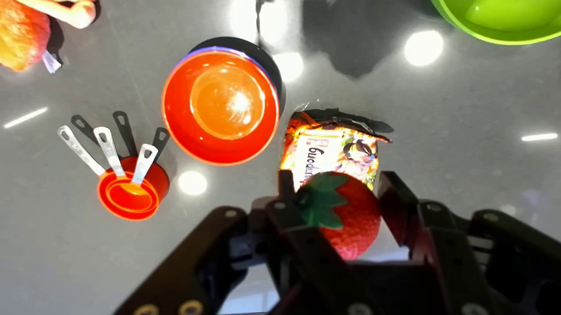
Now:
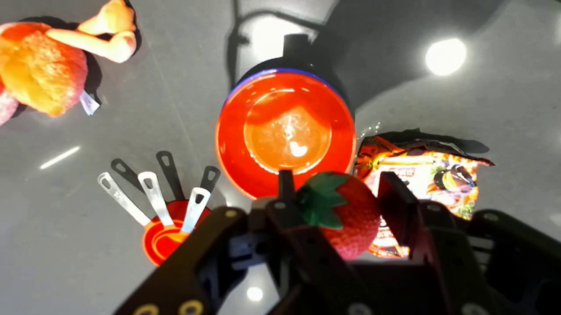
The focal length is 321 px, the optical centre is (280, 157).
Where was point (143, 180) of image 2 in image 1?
[98, 134]
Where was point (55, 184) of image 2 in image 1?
[19, 134]
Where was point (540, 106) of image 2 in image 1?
[433, 97]
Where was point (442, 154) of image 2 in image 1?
[349, 130]
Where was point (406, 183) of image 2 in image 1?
[321, 152]
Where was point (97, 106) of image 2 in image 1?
[59, 65]
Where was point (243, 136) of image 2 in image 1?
[189, 104]
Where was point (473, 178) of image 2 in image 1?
[373, 151]
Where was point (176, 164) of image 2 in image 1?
[131, 123]
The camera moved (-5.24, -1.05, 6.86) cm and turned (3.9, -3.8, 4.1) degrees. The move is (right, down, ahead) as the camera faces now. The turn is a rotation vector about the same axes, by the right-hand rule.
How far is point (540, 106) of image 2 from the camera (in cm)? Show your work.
Match in image 1: (433, 97)
Lens distortion: small
Without the rotation = (433, 97) rotated by (-3.9, 3.8, -4.1) degrees = (454, 106)
Parallax in x = 454 - 540 = -86 px
Pixels from centre = 454 - 280 = 174 px
Depth = (focal length × move right - pixels from centre × move ahead) / parallax = (321 × (-5.24) - 174 × 6.86) / (-86) = (-1682.04 - 1193.64) / (-86) = -2875.68 / (-86) = 33.4 cm
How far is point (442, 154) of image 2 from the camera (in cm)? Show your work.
Match in image 1: (349, 130)
Lens distortion: small
Without the rotation = (349, 130) rotated by (-3.9, 3.8, -4.1) degrees = (370, 146)
Parallax in x = 370 - 442 = -72 px
Pixels from centre = 370 - 280 = 90 px
Depth = (focal length × move right - pixels from centre × move ahead) / parallax = (321 × (-5.24) - 90 × 6.86) / (-72) = (-1682.04 - 617.4) / (-72) = -2299.44 / (-72) = 31.9 cm
